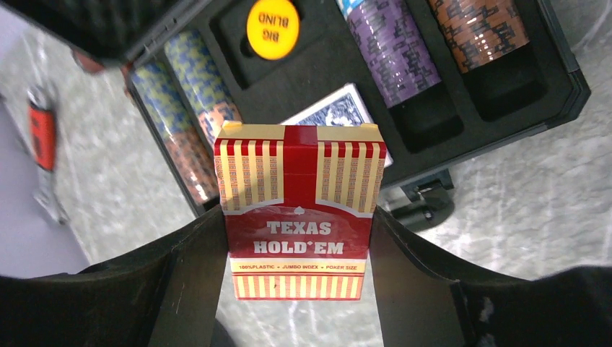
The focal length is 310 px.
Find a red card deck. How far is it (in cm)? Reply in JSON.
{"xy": [299, 181], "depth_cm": 12.1}
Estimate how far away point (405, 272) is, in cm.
8.6
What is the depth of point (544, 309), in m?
0.040
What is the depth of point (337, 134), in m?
0.123
